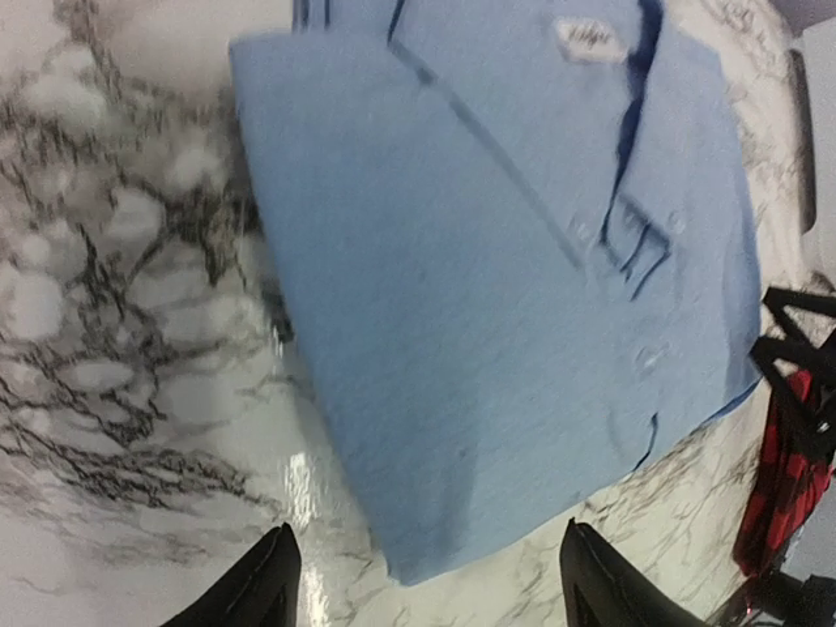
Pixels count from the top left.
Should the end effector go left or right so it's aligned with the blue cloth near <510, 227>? right
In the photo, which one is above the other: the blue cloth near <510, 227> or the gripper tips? the blue cloth near <510, 227>
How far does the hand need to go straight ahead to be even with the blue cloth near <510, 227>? 7 centimeters
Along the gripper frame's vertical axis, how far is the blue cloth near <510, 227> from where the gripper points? 6 centimeters up
